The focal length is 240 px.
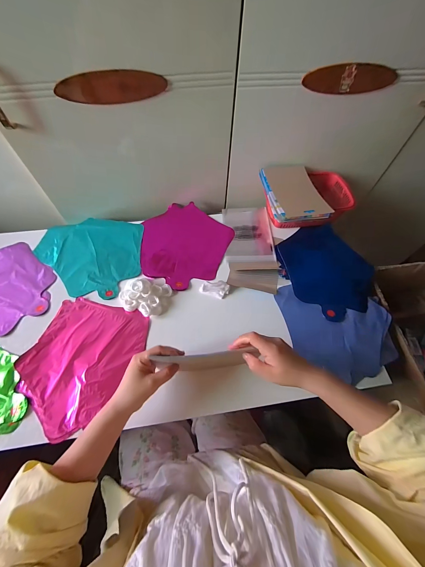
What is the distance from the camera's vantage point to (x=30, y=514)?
270 mm

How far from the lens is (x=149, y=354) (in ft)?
1.218

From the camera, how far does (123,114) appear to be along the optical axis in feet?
1.789

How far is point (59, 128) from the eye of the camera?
49.3 centimetres

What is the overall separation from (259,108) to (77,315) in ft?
2.139

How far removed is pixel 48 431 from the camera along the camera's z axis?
40.0cm

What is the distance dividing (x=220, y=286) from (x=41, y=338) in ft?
1.245

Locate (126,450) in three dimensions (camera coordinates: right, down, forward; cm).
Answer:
(-20.1, 39.1, 55.4)

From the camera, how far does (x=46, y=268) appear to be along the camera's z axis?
0.560m

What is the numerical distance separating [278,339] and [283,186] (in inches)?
17.08

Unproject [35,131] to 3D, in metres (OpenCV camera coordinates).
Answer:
(-0.356, -0.306, 0.475)

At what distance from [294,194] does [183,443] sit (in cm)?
67.3

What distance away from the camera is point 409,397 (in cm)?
50.1

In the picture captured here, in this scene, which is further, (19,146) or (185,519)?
(19,146)

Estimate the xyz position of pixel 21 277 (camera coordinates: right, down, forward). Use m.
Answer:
(-0.443, -0.014, 0.547)

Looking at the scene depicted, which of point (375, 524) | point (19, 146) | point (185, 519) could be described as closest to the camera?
point (375, 524)

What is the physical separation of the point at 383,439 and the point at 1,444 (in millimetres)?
582

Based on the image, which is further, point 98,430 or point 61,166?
point 61,166

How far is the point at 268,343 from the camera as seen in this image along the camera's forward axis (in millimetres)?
351

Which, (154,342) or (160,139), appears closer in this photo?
(154,342)

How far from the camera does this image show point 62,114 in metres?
0.479

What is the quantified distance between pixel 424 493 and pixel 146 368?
376 millimetres

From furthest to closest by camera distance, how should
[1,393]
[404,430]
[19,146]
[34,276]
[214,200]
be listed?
[214,200] > [34,276] > [19,146] > [1,393] > [404,430]
